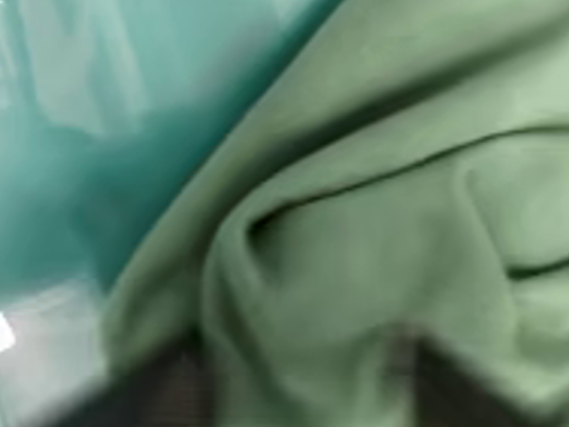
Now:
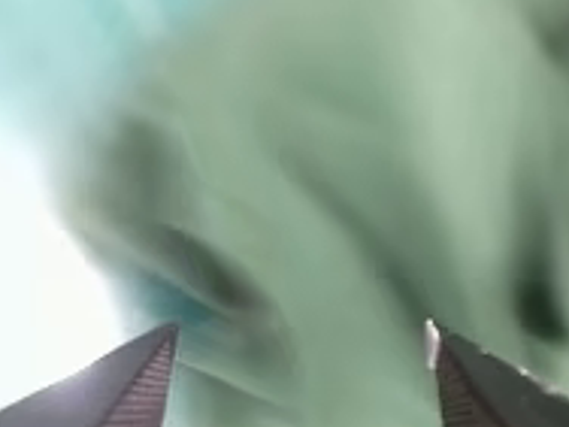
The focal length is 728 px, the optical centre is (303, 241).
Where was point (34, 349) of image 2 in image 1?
out of view
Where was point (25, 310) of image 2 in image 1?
out of view
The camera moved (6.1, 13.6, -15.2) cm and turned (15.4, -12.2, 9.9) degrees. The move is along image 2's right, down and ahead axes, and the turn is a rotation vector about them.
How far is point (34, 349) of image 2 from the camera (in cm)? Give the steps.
Same point in image 1: out of view, so can't triangulate
Depth by eye ≈ 33.1 cm
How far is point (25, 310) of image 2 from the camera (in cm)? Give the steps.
Same point in image 1: out of view, so can't triangulate
Depth by eye ≈ 33.0 cm
